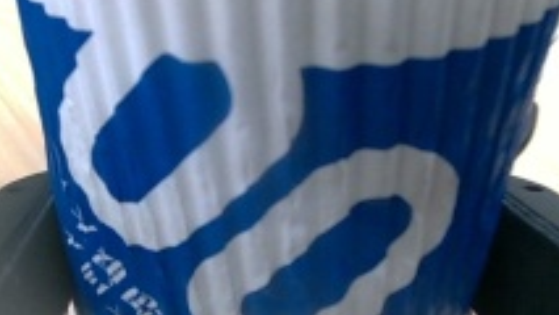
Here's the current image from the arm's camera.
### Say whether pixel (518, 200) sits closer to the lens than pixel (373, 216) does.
No

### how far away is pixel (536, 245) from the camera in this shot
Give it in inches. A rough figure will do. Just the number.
3

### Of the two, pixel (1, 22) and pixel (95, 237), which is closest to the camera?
pixel (95, 237)

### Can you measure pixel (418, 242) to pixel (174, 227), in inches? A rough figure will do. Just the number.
1

